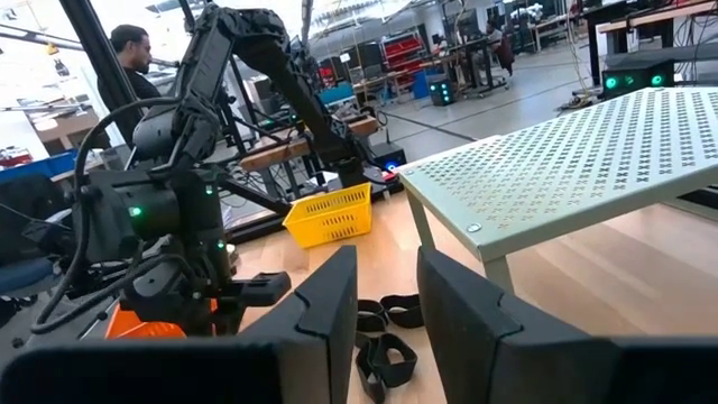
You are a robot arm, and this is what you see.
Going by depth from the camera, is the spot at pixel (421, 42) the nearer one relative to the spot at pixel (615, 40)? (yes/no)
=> no
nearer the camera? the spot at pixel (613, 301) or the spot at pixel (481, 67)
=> spot at pixel (613, 301)
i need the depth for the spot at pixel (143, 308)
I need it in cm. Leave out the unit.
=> 35.1
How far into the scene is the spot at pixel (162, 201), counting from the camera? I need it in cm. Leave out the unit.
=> 33.4
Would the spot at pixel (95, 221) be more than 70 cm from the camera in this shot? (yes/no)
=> no
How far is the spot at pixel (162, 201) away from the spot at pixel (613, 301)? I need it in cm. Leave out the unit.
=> 42.1
